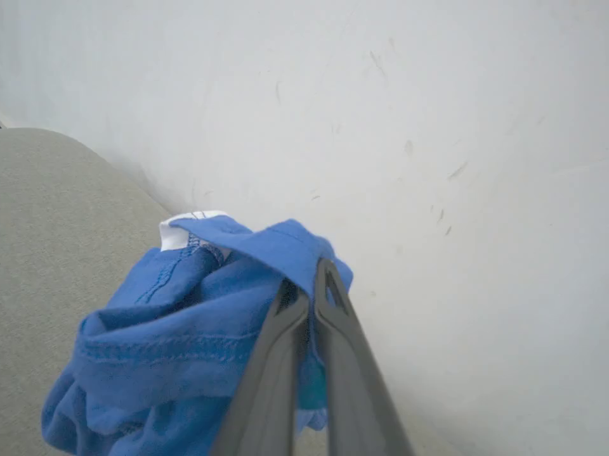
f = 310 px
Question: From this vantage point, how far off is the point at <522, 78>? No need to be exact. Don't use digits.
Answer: twenty-nine centimetres

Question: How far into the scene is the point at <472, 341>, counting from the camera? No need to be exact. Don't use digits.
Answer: forty-two centimetres

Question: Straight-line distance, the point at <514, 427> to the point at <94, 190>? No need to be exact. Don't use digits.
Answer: seventy centimetres

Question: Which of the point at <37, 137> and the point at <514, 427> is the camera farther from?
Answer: the point at <37, 137>

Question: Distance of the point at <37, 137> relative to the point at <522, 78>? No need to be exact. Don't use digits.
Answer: sixty-nine centimetres

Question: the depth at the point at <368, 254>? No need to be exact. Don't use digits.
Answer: forty-six centimetres

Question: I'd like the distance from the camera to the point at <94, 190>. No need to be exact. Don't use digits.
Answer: forty-six centimetres

